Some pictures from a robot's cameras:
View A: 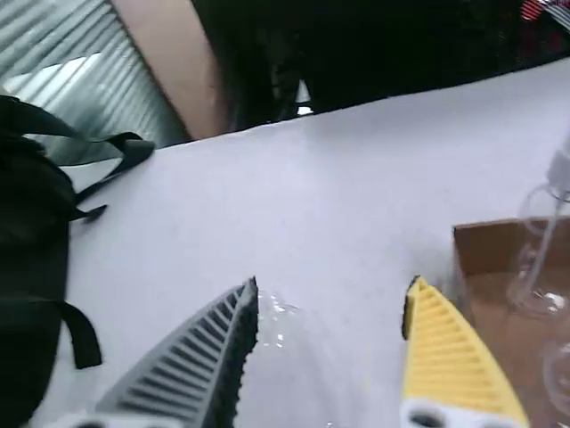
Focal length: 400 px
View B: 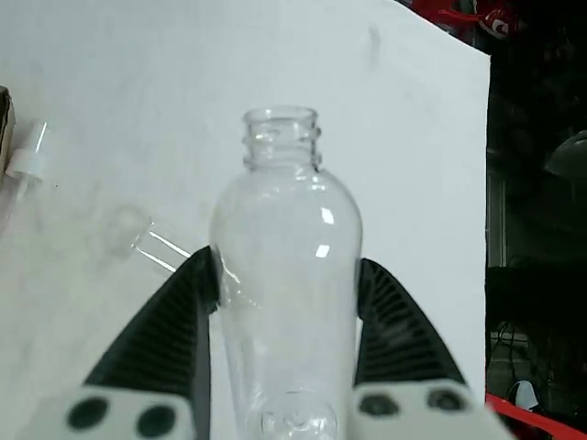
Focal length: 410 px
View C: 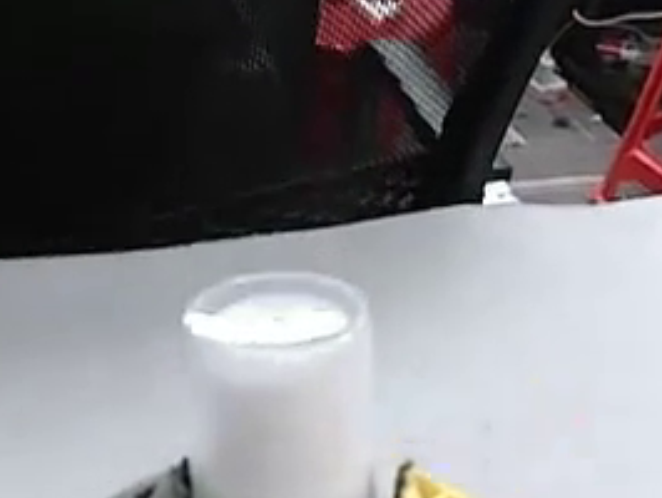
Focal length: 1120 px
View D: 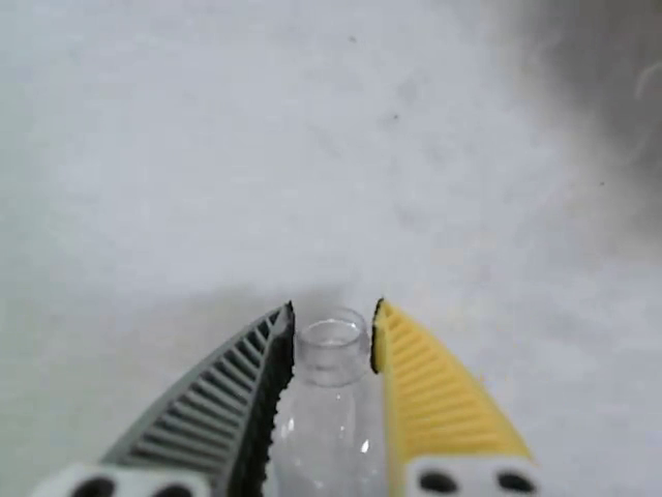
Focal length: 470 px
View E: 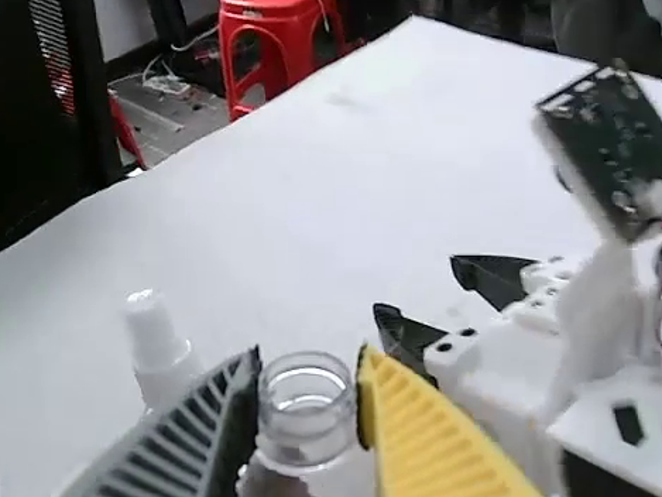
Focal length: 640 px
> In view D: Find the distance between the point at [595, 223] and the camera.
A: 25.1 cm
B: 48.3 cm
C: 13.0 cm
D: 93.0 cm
C
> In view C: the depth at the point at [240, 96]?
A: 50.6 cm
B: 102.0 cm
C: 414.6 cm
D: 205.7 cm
A
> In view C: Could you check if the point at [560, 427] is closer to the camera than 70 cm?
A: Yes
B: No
A
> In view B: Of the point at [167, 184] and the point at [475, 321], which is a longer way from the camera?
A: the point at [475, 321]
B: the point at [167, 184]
A
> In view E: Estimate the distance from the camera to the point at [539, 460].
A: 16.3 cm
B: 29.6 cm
A
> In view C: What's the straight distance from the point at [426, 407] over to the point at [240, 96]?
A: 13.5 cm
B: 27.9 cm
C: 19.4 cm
C
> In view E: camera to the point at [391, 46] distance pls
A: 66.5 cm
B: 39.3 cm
A
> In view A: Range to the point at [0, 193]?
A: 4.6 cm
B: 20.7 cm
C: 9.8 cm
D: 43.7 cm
D
